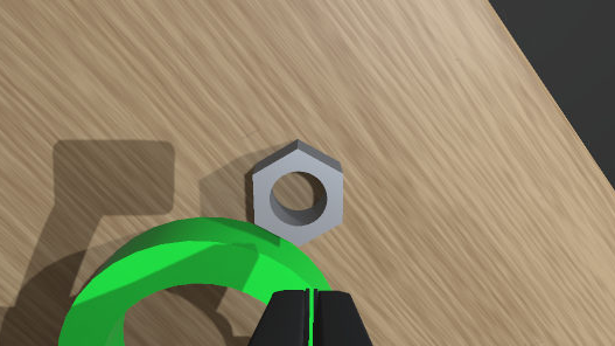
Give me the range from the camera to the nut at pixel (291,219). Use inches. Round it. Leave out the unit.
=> 8
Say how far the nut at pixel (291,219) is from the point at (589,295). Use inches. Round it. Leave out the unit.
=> 5
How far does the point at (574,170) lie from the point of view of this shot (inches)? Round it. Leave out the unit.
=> 8
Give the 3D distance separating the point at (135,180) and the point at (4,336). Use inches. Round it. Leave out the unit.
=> 4
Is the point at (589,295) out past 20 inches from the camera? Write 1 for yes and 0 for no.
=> 0
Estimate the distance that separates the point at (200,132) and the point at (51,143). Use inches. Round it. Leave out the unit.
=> 2
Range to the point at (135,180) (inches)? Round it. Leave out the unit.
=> 8
